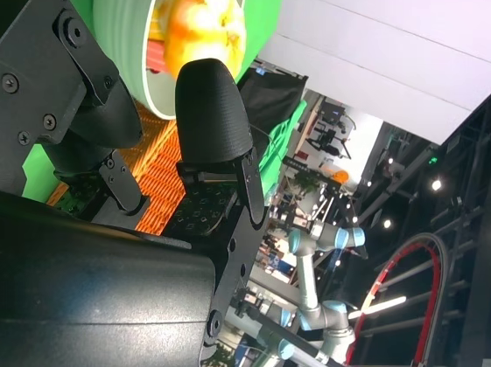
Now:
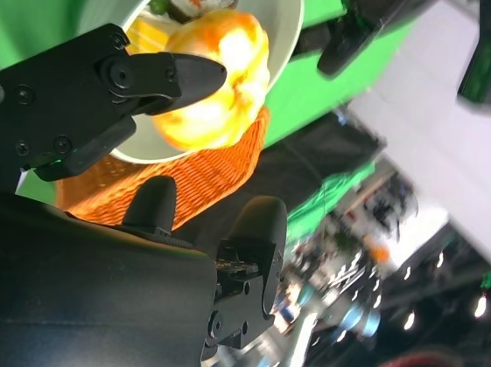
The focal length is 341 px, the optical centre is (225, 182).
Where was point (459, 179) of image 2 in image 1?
[378, 81]
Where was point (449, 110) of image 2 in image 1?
[346, 24]
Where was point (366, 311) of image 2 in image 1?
[350, 228]
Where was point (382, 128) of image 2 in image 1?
[297, 65]
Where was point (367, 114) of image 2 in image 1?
[278, 56]
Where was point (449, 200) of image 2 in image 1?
[377, 103]
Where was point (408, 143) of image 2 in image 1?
[324, 68]
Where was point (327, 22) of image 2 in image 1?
out of view
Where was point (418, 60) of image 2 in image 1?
out of view
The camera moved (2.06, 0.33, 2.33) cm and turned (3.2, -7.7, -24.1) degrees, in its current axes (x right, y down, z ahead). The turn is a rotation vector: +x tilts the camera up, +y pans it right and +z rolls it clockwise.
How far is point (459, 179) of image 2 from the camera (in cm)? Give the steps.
Match in image 1: (378, 81)
Lens distortion: small
Without the rotation = (378, 81) rotated by (-3.2, 7.7, 24.1) degrees = (461, 179)
Disparity in x = 461 - 459 = 2 px, too small to triangulate
Estimated depth ≈ 240.6 cm
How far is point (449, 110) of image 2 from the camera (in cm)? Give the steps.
Match in image 1: (346, 24)
Lens distortion: small
Without the rotation = (346, 24) rotated by (-3.2, 7.7, 24.1) degrees = (451, 111)
Disparity in x = 451 - 449 = 2 px, too small to triangulate
Estimated depth ≈ 220.5 cm
